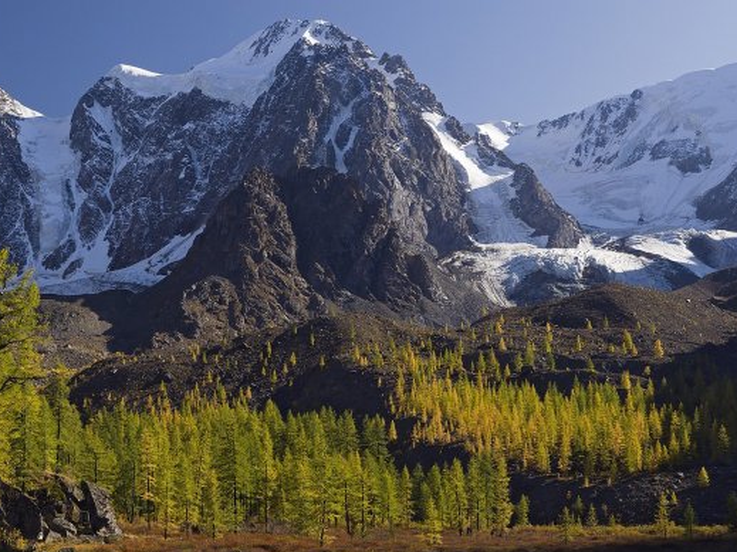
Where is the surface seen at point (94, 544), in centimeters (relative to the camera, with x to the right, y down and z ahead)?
(-1785, 1746, 5291)

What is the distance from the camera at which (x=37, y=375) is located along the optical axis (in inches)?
1374

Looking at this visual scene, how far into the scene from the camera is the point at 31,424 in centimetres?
6893

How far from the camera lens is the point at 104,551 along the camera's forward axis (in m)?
50.8

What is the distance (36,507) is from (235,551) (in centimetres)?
2155

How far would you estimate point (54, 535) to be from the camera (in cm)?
5003

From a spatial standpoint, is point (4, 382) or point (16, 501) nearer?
point (4, 382)

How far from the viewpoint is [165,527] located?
7730 centimetres

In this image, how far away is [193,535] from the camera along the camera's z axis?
7939 centimetres

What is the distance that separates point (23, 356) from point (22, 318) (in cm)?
184

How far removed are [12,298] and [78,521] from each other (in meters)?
27.6

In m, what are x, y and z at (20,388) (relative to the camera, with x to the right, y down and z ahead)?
(-15.35, 4.95, 35.70)

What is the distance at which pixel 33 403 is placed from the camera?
42296mm

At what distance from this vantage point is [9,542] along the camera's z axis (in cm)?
3179

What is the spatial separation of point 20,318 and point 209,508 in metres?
49.9

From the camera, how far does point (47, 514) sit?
51608mm

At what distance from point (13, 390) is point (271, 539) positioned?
49.3 m

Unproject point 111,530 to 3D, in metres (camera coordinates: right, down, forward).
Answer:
(-19.20, 18.96, 60.72)

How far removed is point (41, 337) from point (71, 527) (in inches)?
916
